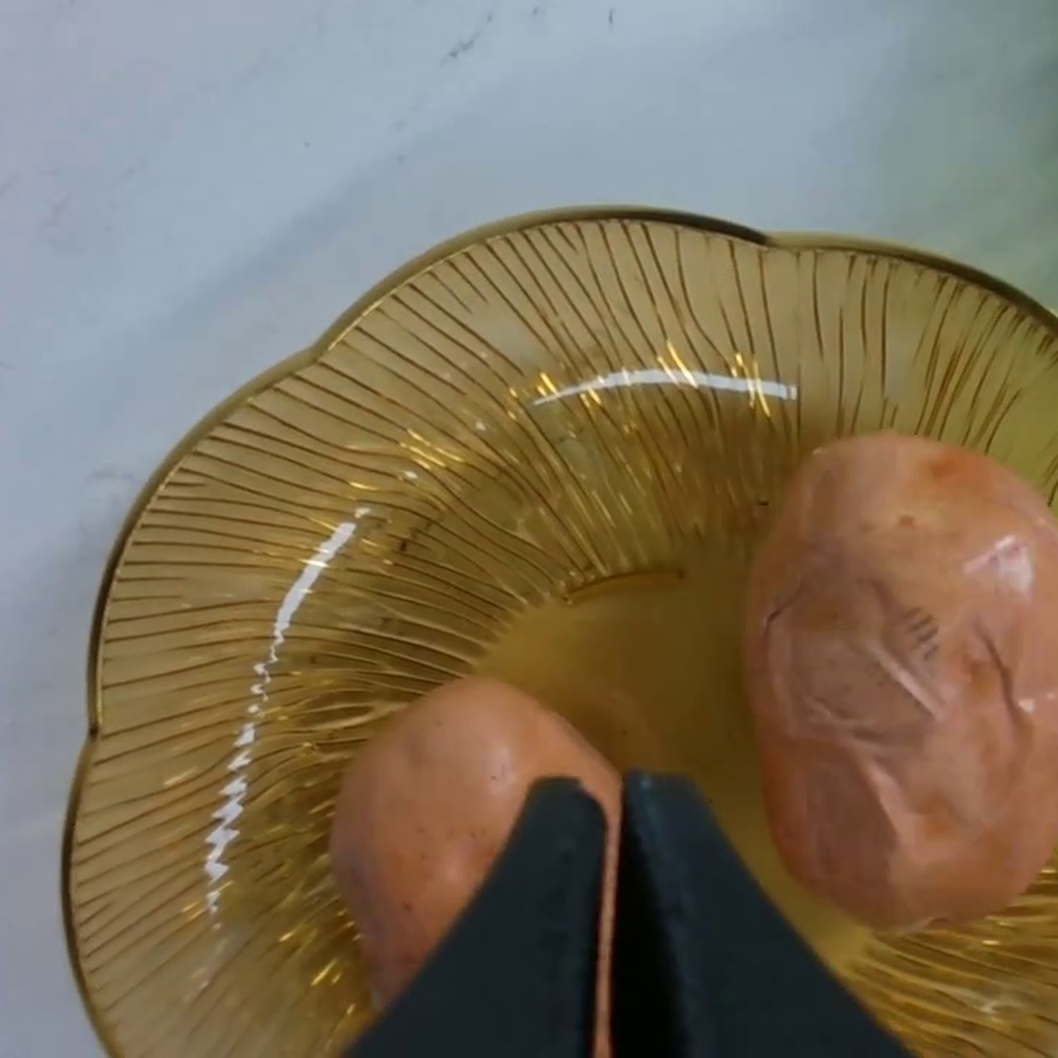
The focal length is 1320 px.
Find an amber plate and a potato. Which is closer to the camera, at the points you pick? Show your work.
Amber plate: pixel (463, 501), depth: about 28.0 cm
Potato: pixel (920, 659), depth: about 21.6 cm
Depths: 21.6 < 28.0
Closer: potato
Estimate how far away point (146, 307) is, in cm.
30.4
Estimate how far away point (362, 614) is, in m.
0.28
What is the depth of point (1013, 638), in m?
0.22
